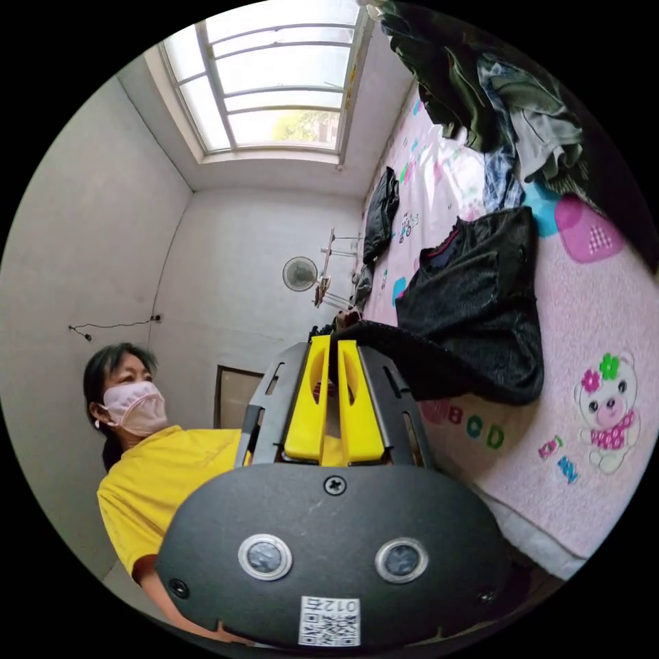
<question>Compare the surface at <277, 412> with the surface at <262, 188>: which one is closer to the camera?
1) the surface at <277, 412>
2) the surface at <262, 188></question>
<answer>1) the surface at <277, 412></answer>
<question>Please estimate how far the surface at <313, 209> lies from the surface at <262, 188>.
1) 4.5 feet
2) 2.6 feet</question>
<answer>2) 2.6 feet</answer>
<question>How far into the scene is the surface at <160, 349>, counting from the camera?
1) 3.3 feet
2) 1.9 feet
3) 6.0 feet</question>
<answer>3) 6.0 feet</answer>
